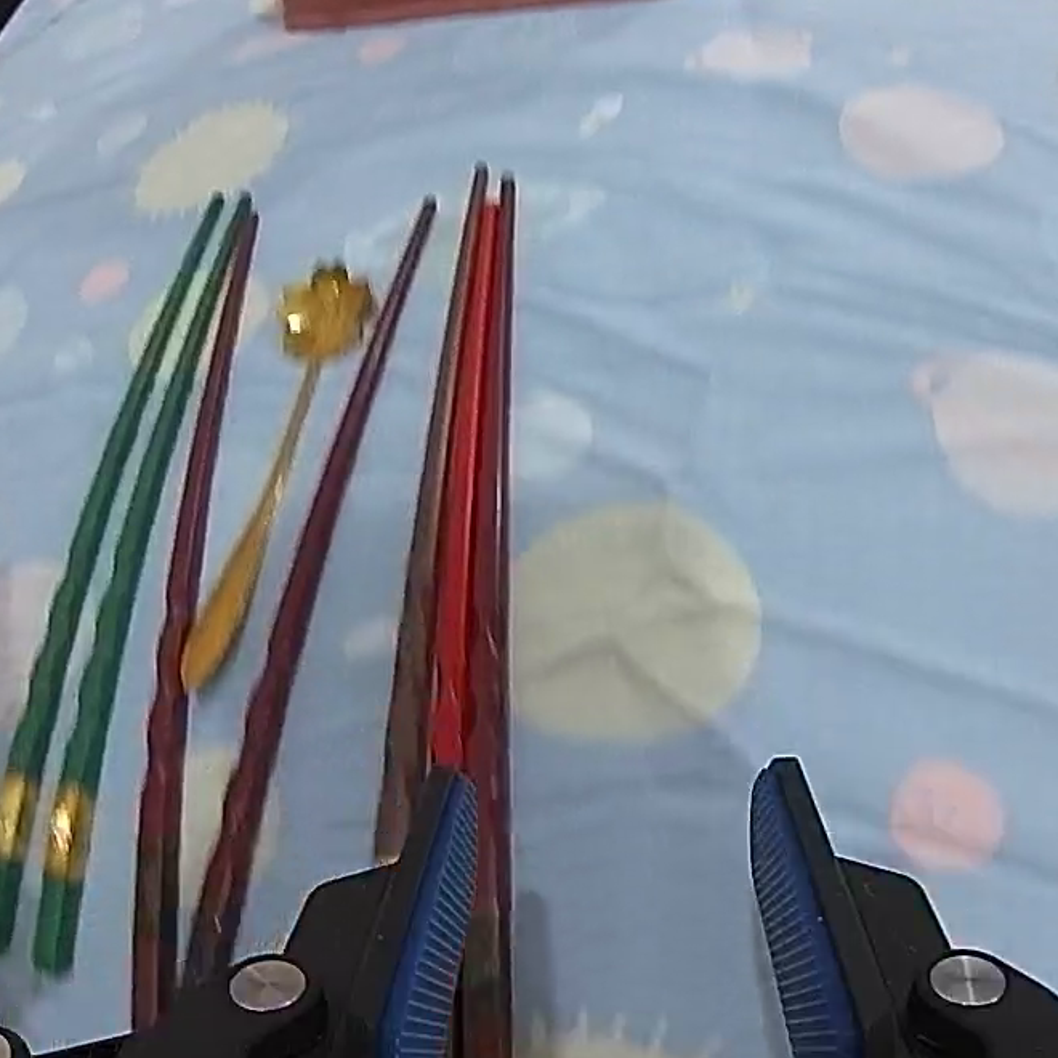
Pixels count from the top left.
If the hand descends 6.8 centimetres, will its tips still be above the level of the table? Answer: No
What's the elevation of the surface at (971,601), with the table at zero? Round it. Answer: Its height is 0 centimetres.
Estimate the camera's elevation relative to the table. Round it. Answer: It's 16 centimetres up.
